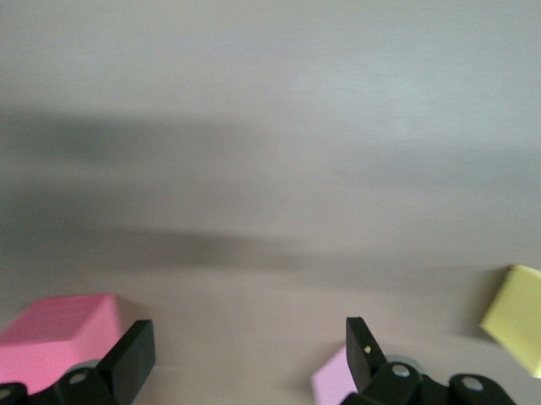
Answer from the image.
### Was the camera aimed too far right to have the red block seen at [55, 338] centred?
yes

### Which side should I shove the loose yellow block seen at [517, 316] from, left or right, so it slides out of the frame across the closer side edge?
left

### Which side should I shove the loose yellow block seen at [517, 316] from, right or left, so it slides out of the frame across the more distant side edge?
right

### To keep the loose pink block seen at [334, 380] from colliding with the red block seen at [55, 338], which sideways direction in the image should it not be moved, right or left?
left

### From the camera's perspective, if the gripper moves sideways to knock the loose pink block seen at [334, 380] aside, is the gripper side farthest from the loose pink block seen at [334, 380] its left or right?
left

